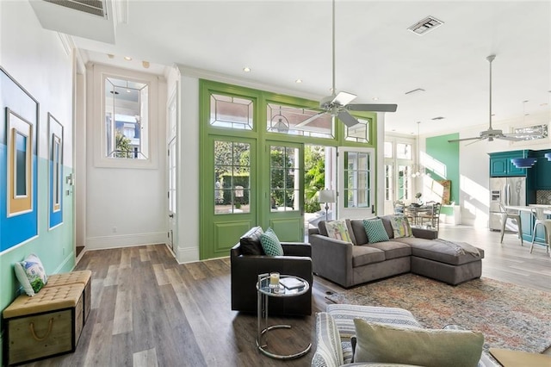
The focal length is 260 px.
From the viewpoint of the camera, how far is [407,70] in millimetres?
4664

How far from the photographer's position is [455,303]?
10.3 feet

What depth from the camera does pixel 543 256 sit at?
5250mm

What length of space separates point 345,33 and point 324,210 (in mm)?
4768

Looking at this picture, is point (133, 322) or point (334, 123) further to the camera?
point (334, 123)

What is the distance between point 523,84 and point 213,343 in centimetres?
711

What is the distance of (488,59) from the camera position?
4.15m

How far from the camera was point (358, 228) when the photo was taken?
4.41 meters

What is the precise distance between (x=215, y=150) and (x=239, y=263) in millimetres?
2738

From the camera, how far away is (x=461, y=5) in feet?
9.68

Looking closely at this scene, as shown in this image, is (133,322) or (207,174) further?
(207,174)

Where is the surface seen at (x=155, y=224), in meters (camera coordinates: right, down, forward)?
(-2.82, 0.96, 6.18)

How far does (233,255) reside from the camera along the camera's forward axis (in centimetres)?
288

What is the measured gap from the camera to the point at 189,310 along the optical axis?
9.71 feet

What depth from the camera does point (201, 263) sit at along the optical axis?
184 inches

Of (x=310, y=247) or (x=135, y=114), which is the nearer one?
(x=310, y=247)

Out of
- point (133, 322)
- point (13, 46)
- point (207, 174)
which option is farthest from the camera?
point (207, 174)

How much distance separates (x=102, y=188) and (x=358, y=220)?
5311mm

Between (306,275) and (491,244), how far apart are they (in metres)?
5.98

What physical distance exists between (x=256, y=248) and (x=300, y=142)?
11.1 ft

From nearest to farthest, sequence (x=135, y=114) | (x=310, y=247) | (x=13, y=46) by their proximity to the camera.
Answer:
(x=13, y=46) → (x=310, y=247) → (x=135, y=114)

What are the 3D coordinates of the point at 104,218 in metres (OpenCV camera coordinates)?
(-3.68, 0.75, 5.67)

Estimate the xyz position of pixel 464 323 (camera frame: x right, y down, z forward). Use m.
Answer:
(1.93, 1.43, 2.69)
